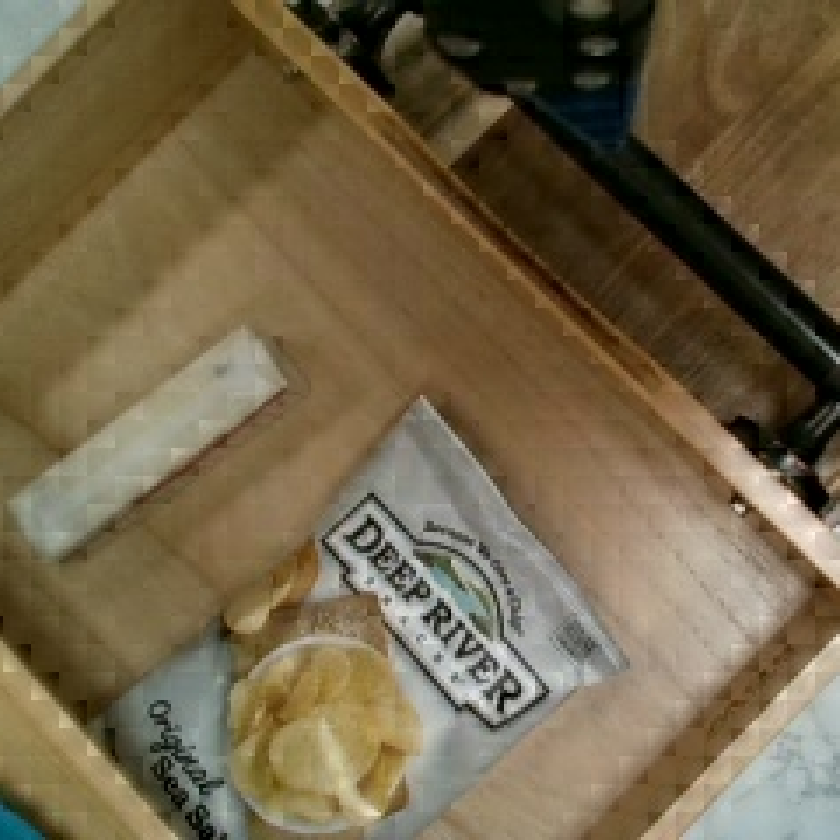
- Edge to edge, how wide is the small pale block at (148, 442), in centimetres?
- Approx. 2.9 cm.
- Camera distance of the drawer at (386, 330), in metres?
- Approx. 0.454 m.
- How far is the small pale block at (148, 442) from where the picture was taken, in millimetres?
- Approx. 421 mm.
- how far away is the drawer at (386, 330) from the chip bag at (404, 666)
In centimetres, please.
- Approx. 13.9 cm.
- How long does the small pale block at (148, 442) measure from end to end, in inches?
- Approx. 4.7 in.
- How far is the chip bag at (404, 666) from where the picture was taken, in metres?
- Approx. 0.403 m.
